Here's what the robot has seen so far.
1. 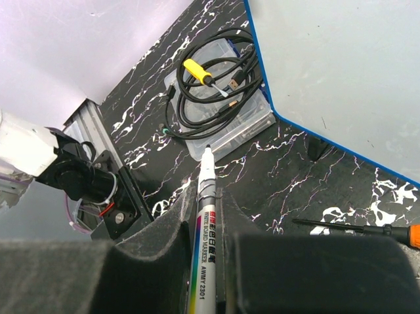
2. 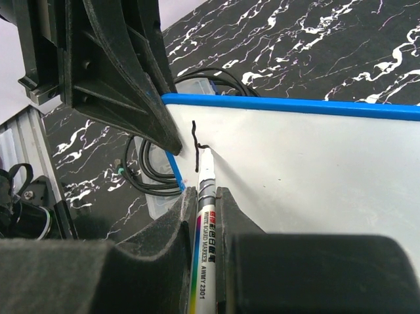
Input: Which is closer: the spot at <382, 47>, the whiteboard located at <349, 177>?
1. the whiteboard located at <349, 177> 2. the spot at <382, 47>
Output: 1. the whiteboard located at <349, 177>
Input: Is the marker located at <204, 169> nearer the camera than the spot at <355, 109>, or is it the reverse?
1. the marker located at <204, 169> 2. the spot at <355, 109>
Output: 2. the spot at <355, 109>
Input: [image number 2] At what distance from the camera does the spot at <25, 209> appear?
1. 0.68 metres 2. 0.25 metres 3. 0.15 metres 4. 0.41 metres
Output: 4. 0.41 metres
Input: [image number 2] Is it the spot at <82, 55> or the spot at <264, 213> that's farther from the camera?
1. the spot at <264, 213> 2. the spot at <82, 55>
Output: 1. the spot at <264, 213>
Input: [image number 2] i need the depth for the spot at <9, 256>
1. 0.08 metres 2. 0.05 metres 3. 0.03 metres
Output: 3. 0.03 metres
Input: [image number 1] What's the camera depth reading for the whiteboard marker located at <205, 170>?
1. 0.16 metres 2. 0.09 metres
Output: 1. 0.16 metres
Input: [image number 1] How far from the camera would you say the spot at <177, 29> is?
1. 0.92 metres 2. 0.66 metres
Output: 2. 0.66 metres
